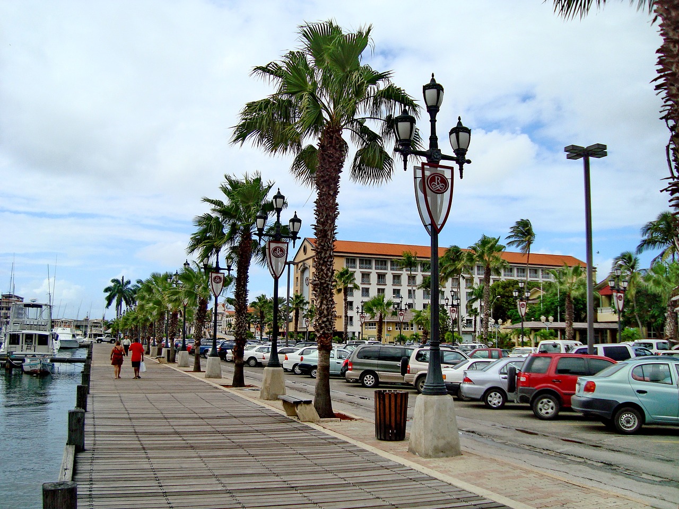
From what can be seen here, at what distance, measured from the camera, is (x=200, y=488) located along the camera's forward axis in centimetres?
704

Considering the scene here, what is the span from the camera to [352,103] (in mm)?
13117

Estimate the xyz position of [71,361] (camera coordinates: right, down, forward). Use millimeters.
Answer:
(-24562, 9839, 55000)

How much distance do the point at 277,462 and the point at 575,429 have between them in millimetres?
8106

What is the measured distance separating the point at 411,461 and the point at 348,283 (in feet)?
210

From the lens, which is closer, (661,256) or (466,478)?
(466,478)

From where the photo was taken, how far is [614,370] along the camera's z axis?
42.8 feet

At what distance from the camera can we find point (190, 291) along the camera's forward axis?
38.2 meters

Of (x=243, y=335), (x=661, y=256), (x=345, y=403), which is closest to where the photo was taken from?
(x=345, y=403)

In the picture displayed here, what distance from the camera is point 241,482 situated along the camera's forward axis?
7359mm

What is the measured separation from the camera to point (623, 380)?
41.4 ft

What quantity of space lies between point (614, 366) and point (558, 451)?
3.33m

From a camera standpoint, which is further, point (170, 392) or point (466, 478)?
point (170, 392)

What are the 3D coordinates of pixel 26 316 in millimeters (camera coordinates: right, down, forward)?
(-27129, 5407, 52094)

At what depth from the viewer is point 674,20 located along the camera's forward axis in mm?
5160

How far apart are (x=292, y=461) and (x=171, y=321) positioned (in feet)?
140

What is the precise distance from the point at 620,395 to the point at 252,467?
27.2ft

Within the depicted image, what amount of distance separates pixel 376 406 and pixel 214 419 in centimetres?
432

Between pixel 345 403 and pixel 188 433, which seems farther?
pixel 345 403

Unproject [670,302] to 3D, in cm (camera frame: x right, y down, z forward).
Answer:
(2096, 304, 3800)

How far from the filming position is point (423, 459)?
349 inches

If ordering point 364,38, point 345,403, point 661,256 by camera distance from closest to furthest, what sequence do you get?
point 364,38, point 345,403, point 661,256

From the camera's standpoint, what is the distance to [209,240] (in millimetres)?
26406
